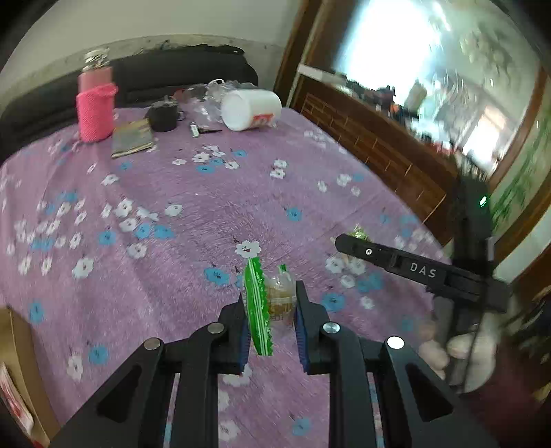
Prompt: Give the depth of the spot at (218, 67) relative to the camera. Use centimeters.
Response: around 100.4 cm

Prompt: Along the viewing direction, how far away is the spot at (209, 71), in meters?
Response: around 0.991 m

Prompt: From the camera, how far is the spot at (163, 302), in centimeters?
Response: around 16.1 cm

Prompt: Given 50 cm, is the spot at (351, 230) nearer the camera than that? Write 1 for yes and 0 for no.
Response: 1

